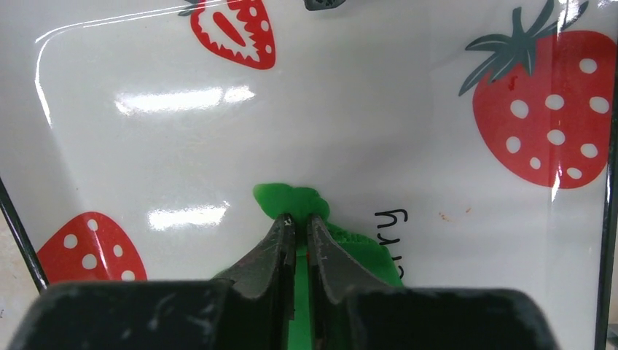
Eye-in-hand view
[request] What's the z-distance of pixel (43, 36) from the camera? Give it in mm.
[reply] roughly 121mm
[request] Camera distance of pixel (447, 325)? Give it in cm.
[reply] roughly 3.1cm
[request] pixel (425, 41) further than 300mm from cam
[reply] no
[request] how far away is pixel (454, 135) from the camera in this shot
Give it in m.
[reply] roughly 0.143m
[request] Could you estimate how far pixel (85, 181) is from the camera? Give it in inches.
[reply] roughly 5.5in
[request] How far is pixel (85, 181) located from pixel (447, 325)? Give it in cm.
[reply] roughly 15.7cm
